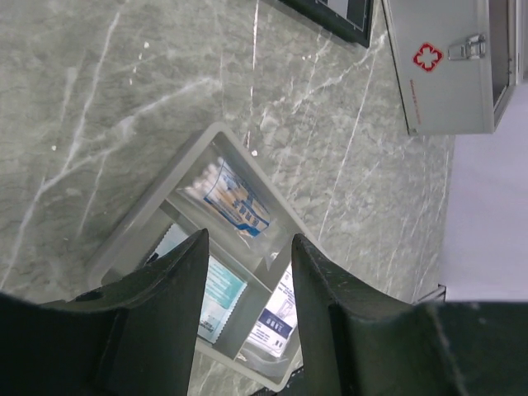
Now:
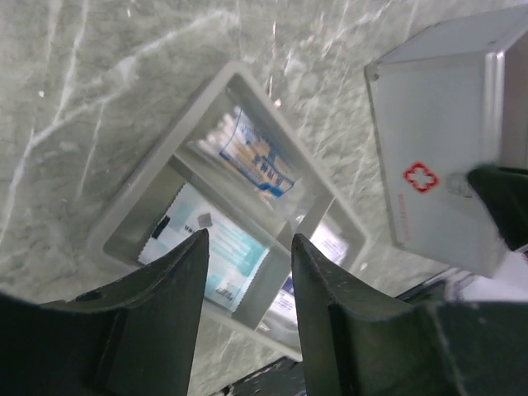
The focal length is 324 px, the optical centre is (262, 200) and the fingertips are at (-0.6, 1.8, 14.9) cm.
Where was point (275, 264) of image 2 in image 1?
[252, 297]
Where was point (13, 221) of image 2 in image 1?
[19, 258]
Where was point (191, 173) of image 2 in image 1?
[179, 215]
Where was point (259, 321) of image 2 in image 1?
[237, 351]
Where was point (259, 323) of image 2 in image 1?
[237, 354]
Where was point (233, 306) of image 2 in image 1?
[213, 337]
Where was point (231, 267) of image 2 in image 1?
[212, 300]
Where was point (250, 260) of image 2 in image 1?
[229, 293]
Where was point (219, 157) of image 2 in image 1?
[203, 201]
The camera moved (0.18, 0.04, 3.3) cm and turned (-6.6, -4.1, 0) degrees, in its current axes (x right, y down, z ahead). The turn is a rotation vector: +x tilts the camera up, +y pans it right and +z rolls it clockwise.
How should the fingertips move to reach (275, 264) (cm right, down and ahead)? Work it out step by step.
In image 1: (252, 297)
Lens distortion: small
Without the rotation = (252, 297) rotated by (6.6, 4.1, 0) degrees = (275, 258)
Parallax in y = 258 - 264 = -6 px, too small to triangulate
Depth by eye ≈ 28.0 cm
Right of the camera = (x - centre x) × depth / focal length = (275 - 262) × 28.0 / 324 = 1.1 cm
Down from the camera = (y - centre y) × depth / focal length = (264 - 200) × 28.0 / 324 = 5.5 cm
Offset = (right, down, depth) - fingertips = (1.1, 5.5, 28.0) - (-0.6, 1.8, 14.9) = (1.7, 3.7, 13.1) cm
Between the fingers? no
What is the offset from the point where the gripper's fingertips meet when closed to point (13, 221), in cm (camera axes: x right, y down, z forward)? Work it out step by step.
In image 1: (19, 258)
Lens distortion: small
Without the rotation = (19, 258) rotated by (6.6, 4.1, 0) degrees = (56, 218)
Parallax in x = 56 - 13 = 43 px
Pixels from centre = 56 - 262 = -206 px
Depth = (focal length × move right - pixels from centre × move ahead) / parallax = (324 × 0.18 - (-206) × 3.3) / 43 = (58.32 - (-679.8)) / 43 = 738.12 / 43 = 17.2 cm
Right of the camera ≈ -13.4 cm
Down from the camera ≈ 1.2 cm
Offset = (right, down, depth) - fingertips = (-13.4, 1.2, 17.2) - (-0.6, 1.8, 14.9) = (-12.8, -0.6, 2.3) cm
Between the fingers? no
